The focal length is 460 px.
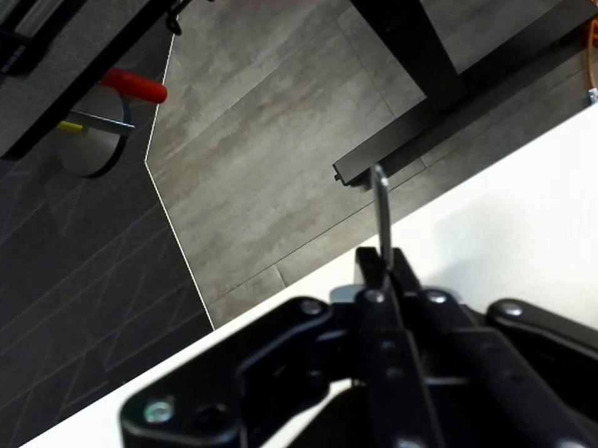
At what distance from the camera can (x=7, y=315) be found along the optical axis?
1.884 meters

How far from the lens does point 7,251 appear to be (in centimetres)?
189.7

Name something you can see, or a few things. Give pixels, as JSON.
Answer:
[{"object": "cake slicer", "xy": [382, 214]}]

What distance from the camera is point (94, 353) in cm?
162.0

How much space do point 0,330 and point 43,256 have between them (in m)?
0.423

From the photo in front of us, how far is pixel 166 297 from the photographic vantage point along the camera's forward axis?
1.460 metres

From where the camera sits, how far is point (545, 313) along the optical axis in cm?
11.9

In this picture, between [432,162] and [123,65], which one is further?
[123,65]

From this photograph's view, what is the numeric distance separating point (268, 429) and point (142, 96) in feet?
1.408

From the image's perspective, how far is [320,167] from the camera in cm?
120.1

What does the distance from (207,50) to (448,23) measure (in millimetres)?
718

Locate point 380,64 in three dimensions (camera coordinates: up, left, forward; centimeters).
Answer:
(39.1, -20.0, 112.3)

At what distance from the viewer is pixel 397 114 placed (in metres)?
1.103

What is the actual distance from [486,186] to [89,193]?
5.566 feet

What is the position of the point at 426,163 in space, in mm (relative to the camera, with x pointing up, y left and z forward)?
(140, -293, 1057)

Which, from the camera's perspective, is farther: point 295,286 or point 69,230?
point 69,230

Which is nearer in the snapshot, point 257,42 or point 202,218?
point 257,42

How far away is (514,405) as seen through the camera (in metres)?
0.079
